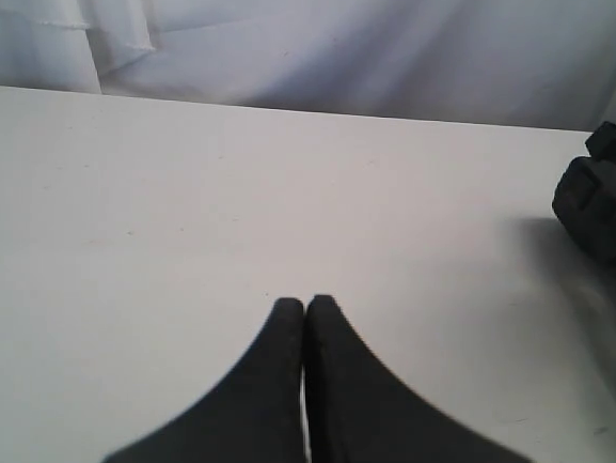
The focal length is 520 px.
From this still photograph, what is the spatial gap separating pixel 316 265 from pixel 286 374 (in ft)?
1.117

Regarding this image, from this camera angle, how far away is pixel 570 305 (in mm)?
405

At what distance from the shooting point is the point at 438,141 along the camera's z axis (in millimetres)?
629

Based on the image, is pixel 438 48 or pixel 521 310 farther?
pixel 438 48

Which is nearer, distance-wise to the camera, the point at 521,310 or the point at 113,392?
the point at 113,392

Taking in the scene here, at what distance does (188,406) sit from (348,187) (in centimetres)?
28.4

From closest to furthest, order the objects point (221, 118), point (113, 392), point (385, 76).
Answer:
1. point (113, 392)
2. point (221, 118)
3. point (385, 76)

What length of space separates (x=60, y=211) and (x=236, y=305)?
0.200 meters

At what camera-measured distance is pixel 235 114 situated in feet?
2.167

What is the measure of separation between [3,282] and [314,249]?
23.6cm

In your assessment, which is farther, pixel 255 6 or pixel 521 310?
pixel 255 6

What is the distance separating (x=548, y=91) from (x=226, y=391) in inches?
35.58

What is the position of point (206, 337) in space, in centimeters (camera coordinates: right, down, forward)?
(-6.8, 7.1, 35.6)

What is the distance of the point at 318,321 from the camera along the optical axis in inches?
4.05

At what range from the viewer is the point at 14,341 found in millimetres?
343

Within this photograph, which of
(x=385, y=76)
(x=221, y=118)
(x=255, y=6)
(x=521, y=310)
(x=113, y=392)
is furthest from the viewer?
(x=385, y=76)

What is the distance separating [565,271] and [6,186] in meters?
0.501

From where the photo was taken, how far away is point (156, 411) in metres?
0.308

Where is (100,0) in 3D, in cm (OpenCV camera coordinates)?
(-30.3, -33.7, 76.1)

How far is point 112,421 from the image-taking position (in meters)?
0.301

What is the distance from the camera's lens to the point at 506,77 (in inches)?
32.95

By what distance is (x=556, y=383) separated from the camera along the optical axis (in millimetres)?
343

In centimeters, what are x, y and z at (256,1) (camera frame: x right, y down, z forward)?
(-7.5, -33.5, 76.0)
